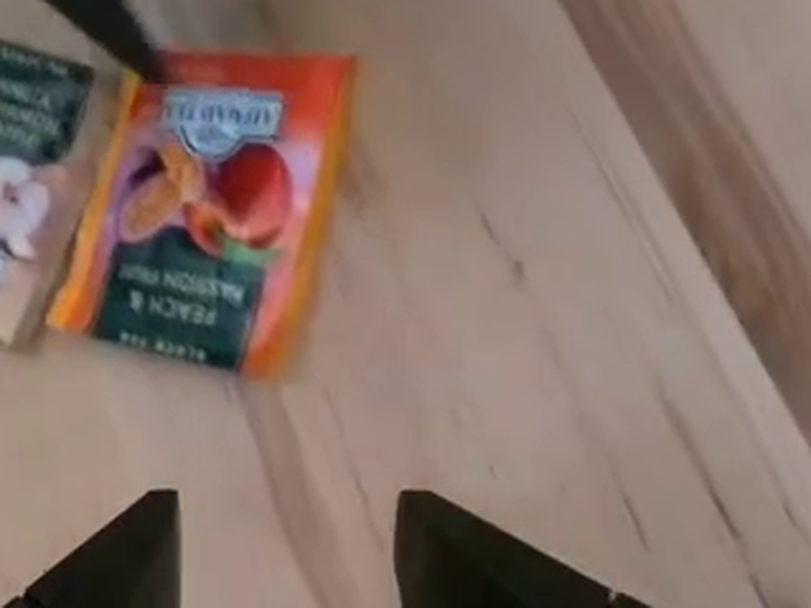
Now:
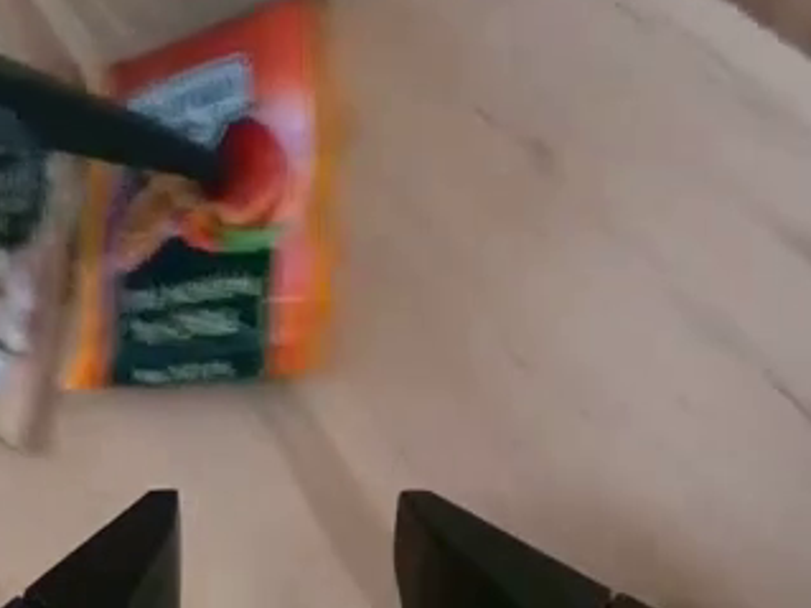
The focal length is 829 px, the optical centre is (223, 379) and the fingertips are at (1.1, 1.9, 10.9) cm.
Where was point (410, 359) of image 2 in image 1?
[358, 395]
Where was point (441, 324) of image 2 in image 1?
[388, 376]
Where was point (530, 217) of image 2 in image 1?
[496, 316]
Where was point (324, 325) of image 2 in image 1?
[294, 344]
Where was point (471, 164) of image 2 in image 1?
[443, 258]
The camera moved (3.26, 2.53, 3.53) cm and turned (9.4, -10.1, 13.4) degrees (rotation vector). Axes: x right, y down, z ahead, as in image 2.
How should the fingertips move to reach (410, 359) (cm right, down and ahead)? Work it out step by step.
Match in image 1: (358, 395)
Lens distortion: small
With the camera's turn undone = (358, 395) rotated by (-9.4, 10.1, -13.4) degrees = (533, 484)
Disparity in y = 484 - 359 = 125 px
Pixels from centre = 484 - 379 = 105 px
Depth = (focal length · move down - pixels from centre · move ahead) / disparity = (829 · 2.53 - 105 · 3.53) / 125 = (2097.37 - 370.65) / 125 = 1726.72 / 125 = 13.8 cm
Right of the camera = (x - centre x) · depth / focal length = (410 - 223) · 13.8 / 829 = 3.1 cm
Down from the camera = (y - centre y) · depth / focal length = (359 - 379) · 13.8 / 829 = -0.3 cm
Offset = (right, down, depth) - fingertips = (3.1, -0.3, 13.8) - (1.1, 1.9, 10.9) = (2.0, -2.2, 2.9) cm
Is that point where the fingertips would close? no
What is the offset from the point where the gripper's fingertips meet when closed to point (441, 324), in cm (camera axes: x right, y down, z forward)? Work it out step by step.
Match in image 1: (388, 376)
Lens distortion: small
With the camera's turn undone = (388, 376) rotated by (-9.4, 10.1, -13.4) degrees = (559, 457)
Disparity in y = 457 - 324 = 133 px
Pixels from centre = 457 - 379 = 78 px
Depth = (focal length · move down - pixels from centre · move ahead) / disparity = (829 · 2.53 - 78 · 3.53) / 133 = (2097.37 - 275.34) / 133 = 1822.03 / 133 = 13.7 cm
Right of the camera = (x - centre x) · depth / focal length = (441 - 223) · 13.7 / 829 = 3.6 cm
Down from the camera = (y - centre y) · depth / focal length = (324 - 379) · 13.7 / 829 = -0.9 cm
Offset = (right, down, depth) - fingertips = (3.6, -0.9, 13.7) - (1.1, 1.9, 10.9) = (2.5, -2.8, 2.8) cm
Is that point where the fingertips would close? no
